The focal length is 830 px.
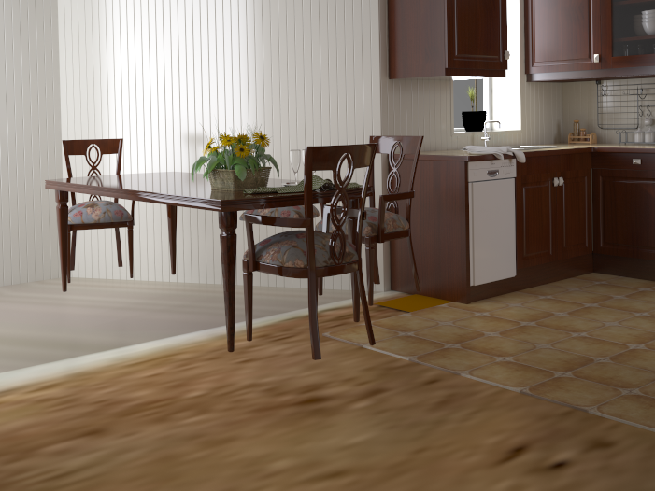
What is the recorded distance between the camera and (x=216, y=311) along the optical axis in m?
4.57

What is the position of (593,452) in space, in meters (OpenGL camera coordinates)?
(0.82, -0.63, -2.66)

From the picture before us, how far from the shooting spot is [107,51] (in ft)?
17.4

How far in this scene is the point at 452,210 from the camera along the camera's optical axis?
4.59 metres

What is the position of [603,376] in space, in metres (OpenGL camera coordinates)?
(1.07, -0.50, -3.35)

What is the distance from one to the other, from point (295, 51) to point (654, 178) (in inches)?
90.3

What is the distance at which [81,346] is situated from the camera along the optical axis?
3.91 meters

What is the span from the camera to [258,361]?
3.64 m

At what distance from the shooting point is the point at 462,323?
4197mm

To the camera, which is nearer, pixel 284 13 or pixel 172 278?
pixel 284 13

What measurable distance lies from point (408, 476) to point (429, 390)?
2.49 feet

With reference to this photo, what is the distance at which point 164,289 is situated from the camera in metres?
5.16

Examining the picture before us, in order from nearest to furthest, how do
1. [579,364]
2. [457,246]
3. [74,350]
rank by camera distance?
1. [579,364]
2. [74,350]
3. [457,246]

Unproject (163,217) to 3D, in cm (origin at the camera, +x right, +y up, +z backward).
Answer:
(-107, 18, -535)

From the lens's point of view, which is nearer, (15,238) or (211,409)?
(211,409)

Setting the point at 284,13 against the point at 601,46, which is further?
the point at 601,46

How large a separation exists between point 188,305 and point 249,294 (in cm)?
164

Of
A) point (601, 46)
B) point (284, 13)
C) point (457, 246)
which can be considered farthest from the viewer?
point (601, 46)

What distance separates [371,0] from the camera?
4744mm

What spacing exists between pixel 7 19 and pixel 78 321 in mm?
2136

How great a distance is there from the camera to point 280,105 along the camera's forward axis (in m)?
5.00

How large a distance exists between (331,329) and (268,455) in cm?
153

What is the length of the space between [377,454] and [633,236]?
3.12 meters
